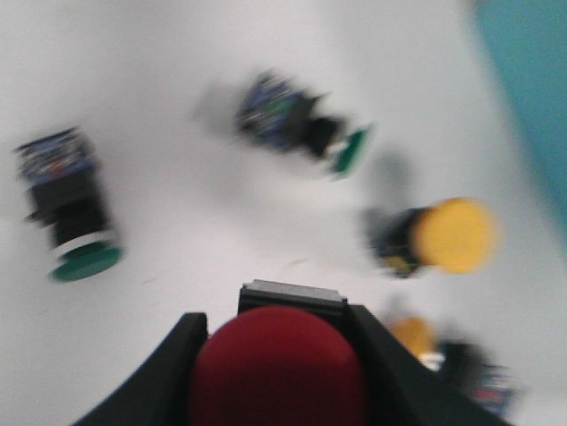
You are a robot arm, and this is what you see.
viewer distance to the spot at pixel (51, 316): 27 cm
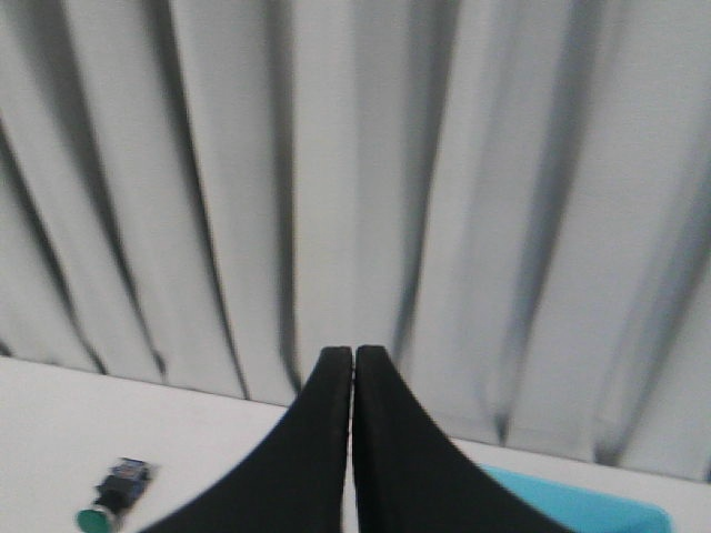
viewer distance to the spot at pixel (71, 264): 63 cm
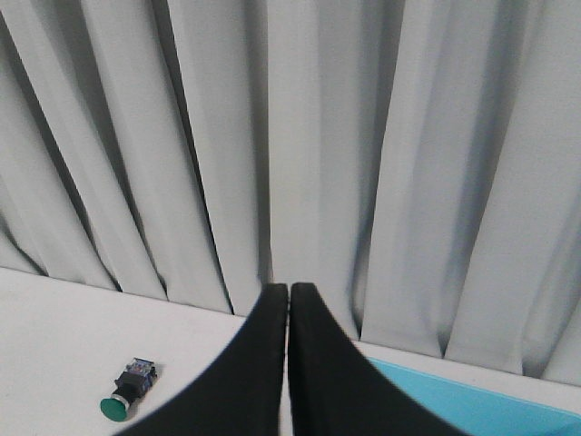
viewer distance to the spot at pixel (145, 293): 78 cm
